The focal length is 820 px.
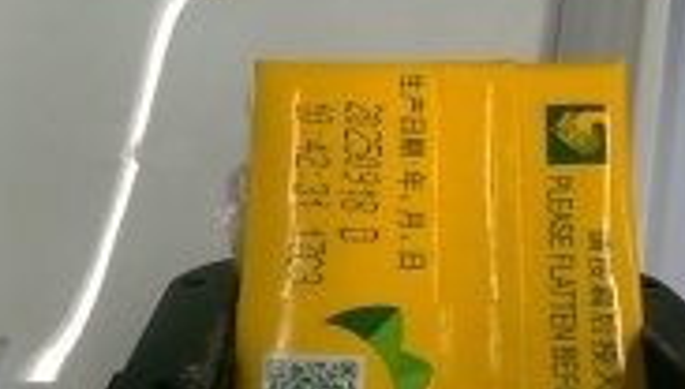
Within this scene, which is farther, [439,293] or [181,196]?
[181,196]

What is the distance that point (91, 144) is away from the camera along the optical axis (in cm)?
20.4

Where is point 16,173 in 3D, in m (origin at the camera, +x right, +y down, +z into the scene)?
(-0.081, -0.005, 0.202)

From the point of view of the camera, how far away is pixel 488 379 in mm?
81

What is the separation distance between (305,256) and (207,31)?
0.456 feet

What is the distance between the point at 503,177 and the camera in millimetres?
88

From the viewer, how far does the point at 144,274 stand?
19.5 cm

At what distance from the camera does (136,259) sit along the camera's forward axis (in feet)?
0.642

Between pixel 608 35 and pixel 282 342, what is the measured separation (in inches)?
5.36

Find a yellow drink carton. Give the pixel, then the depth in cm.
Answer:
(439, 387), 8.1 cm

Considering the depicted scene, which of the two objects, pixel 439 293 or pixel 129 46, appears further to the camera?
pixel 129 46

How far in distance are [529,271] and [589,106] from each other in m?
0.020

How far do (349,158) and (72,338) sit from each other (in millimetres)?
126

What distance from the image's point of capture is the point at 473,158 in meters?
0.089

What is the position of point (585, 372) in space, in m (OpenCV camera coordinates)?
(0.025, 0.018, 0.081)

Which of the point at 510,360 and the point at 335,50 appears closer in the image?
the point at 510,360

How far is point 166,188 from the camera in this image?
20.1cm

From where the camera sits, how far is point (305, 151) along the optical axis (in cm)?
9.0
